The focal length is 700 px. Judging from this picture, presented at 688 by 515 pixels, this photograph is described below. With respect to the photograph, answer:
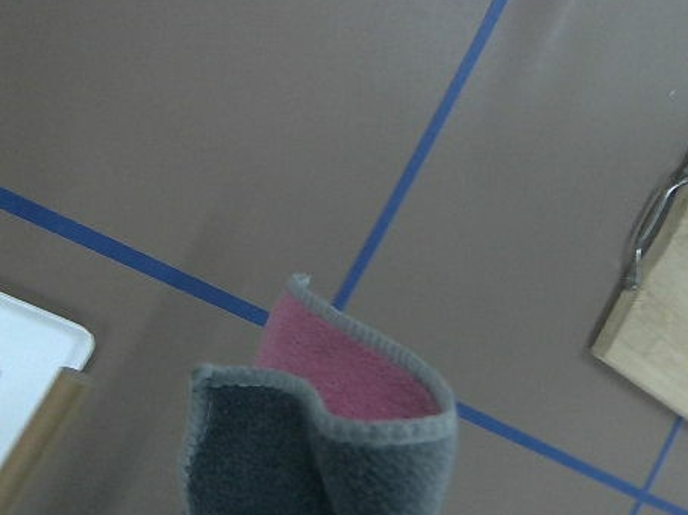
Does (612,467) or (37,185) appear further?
(612,467)

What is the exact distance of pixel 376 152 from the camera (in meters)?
0.452

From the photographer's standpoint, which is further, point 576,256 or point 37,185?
point 576,256

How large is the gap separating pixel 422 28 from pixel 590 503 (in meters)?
0.441

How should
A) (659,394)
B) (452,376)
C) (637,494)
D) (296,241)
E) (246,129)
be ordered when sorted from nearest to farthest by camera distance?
(246,129) < (296,241) < (452,376) < (659,394) < (637,494)

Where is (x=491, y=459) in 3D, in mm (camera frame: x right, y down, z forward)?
(117, 160, 562)

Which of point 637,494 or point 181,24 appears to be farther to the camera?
point 637,494

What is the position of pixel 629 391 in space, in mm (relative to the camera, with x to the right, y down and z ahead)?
(250, 117, 623)

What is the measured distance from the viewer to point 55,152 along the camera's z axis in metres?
0.363

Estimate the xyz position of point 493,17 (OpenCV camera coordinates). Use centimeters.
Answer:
(10.1, -16.2, 47.1)

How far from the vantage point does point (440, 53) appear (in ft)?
1.504

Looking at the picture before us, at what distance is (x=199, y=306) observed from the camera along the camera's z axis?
1.372 feet

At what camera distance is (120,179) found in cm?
38.1

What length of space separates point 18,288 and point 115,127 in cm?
9.8

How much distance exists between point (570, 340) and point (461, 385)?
110 mm

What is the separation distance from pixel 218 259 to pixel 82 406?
0.368 feet

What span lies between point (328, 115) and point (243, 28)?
73 millimetres

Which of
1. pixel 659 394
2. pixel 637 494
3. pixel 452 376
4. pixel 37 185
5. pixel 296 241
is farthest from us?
pixel 637 494

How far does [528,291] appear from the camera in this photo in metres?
0.541

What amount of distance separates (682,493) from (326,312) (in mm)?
658

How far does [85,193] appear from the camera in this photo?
374 mm

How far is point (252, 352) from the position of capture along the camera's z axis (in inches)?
17.37

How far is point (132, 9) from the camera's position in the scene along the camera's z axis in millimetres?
365
